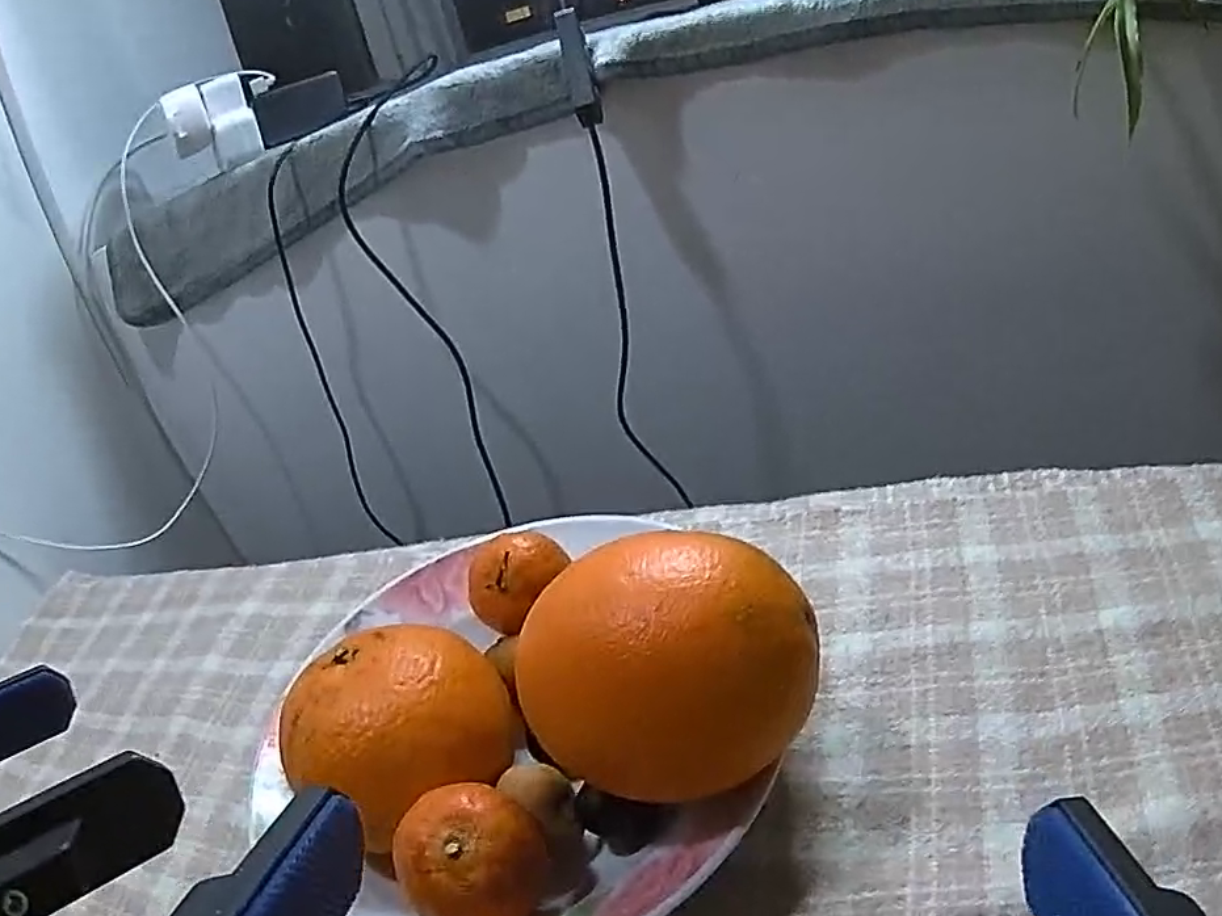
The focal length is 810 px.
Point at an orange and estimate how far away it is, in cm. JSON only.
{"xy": [670, 656], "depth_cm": 17.0}
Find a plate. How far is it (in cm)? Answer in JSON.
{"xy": [633, 893], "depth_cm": 18.6}
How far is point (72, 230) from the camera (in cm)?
46.8
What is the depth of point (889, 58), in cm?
35.1
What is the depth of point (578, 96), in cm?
35.3
